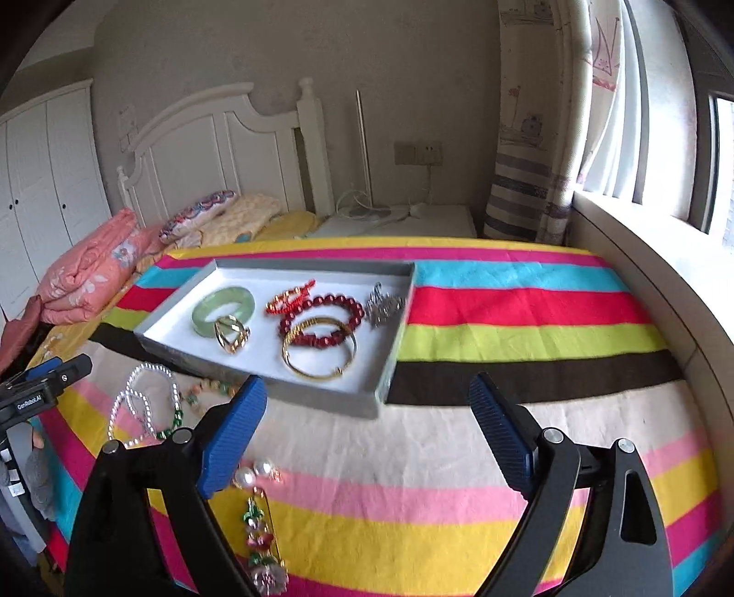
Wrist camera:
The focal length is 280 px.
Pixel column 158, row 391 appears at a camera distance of 0.212m.
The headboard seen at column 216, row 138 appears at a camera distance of 0.982m.
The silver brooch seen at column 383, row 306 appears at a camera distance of 0.262m.
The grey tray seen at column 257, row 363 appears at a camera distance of 0.235m.
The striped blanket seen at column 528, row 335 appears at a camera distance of 0.229m.
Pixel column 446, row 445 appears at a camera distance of 0.161m.
